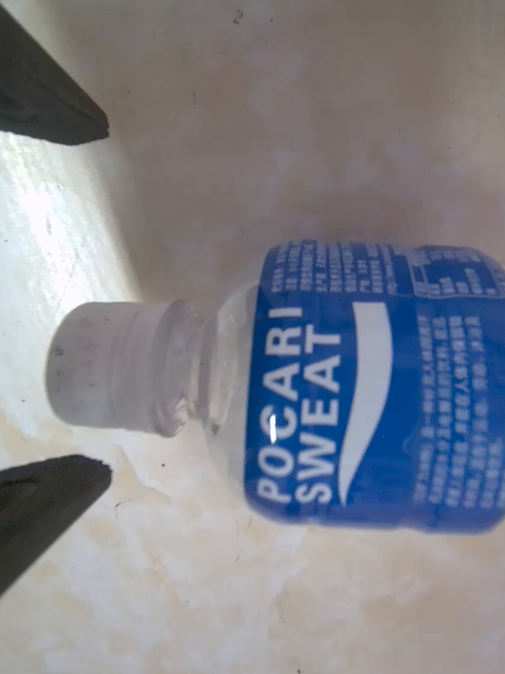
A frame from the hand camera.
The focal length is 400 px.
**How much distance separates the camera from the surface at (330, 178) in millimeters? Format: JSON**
{"result_mm": 109}

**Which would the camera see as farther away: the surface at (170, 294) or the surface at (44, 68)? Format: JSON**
{"result": "surface at (170, 294)"}

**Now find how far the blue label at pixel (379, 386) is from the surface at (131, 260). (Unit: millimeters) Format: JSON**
{"result_mm": 88}

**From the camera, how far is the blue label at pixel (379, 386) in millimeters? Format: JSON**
{"result_mm": 67}

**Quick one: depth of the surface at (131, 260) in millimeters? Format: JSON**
{"result_mm": 128}

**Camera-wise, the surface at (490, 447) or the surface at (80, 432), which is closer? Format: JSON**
{"result": "surface at (490, 447)"}

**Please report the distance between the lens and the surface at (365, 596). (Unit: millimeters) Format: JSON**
{"result_mm": 167}

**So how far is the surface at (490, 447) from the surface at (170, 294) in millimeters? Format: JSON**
{"result_mm": 95}

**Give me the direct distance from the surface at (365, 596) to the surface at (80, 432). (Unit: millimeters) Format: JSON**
{"result_mm": 122}

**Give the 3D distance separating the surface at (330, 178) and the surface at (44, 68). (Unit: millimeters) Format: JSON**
{"result_mm": 67}

